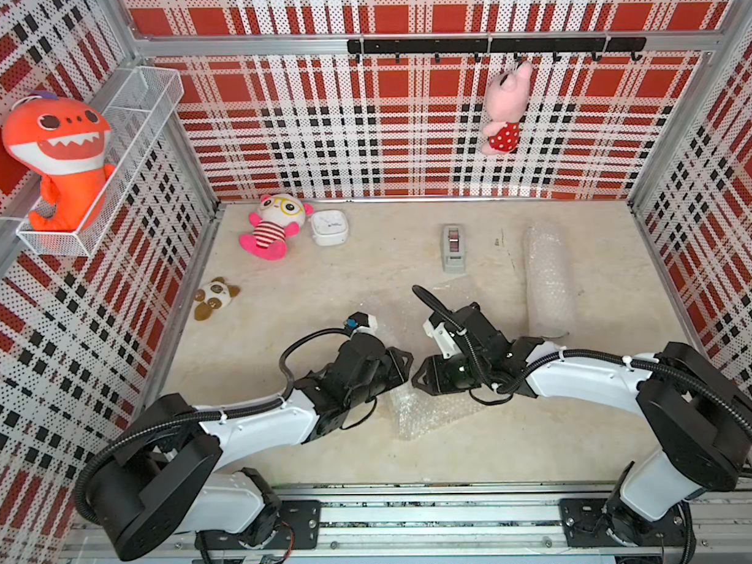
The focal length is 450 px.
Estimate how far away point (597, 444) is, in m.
0.837
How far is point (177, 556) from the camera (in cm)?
73.0
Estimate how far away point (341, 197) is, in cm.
129.0
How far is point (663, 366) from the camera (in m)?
0.498
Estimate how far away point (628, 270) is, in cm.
108.6
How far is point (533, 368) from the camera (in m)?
0.604
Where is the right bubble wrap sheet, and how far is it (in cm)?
(550, 299), 93.6 cm
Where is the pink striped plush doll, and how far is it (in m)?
(279, 217), 1.118 m
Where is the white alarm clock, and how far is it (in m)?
(330, 225), 1.141 m
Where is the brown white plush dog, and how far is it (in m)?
(216, 294), 1.011 m
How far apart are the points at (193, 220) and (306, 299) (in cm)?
42.8
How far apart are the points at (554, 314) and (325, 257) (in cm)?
55.6
